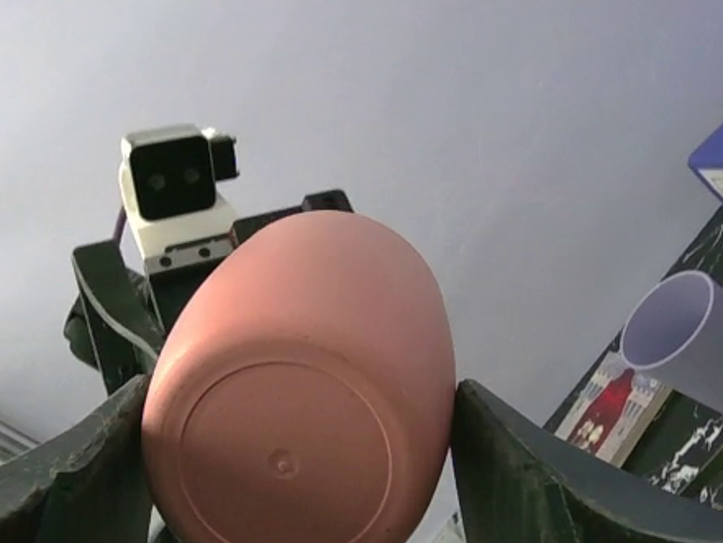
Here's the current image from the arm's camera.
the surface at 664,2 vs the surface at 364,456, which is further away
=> The surface at 664,2 is deeper.
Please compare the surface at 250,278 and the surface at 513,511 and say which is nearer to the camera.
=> The surface at 513,511 is closer to the camera.
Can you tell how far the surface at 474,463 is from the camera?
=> Roughly 4.7 inches from the viewpoint.
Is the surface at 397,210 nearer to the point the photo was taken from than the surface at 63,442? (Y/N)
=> N
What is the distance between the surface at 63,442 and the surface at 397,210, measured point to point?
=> Approximately 27.3 inches.
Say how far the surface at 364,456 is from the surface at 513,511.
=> Around 1.1 inches.
